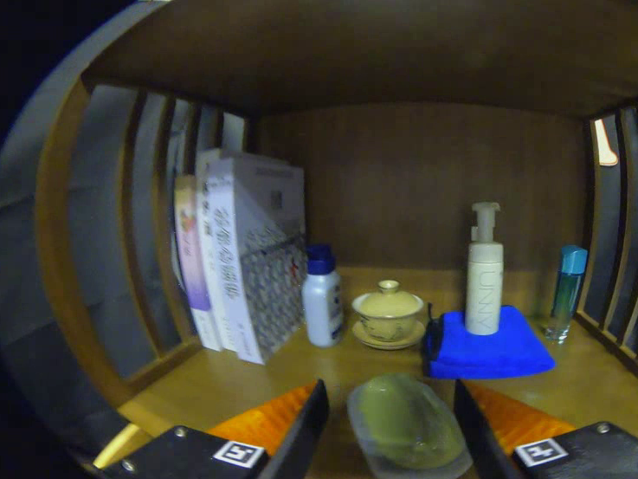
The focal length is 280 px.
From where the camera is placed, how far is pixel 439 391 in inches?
8.40

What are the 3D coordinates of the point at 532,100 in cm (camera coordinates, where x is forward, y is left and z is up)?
(25.5, -26.3, 22.9)

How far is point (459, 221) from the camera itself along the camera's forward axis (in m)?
0.358

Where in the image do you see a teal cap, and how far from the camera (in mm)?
(574, 260), 227 mm

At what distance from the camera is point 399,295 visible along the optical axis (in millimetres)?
313

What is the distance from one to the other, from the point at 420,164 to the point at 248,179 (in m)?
0.230

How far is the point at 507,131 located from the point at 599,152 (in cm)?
14.4

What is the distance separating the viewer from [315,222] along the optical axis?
43.1cm

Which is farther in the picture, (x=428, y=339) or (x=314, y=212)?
(x=314, y=212)

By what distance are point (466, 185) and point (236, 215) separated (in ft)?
0.971

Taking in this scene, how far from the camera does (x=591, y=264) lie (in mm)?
262

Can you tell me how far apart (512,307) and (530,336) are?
98 mm

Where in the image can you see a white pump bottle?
(484,276)

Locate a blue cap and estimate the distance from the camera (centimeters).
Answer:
[321,260], 31.6 centimeters

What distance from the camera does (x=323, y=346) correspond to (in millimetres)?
323

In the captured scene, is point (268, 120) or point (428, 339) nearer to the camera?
point (428, 339)

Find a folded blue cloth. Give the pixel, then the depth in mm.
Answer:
(490, 350), 238 mm

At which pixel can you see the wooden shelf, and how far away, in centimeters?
(598, 385), 13.6 centimeters

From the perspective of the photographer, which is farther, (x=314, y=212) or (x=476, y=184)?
(x=314, y=212)

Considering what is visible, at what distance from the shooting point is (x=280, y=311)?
34.9 centimetres

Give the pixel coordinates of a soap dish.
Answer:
(409, 432)

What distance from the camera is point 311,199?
0.428 metres

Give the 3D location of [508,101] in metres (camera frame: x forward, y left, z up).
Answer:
(0.280, -0.238, 0.230)
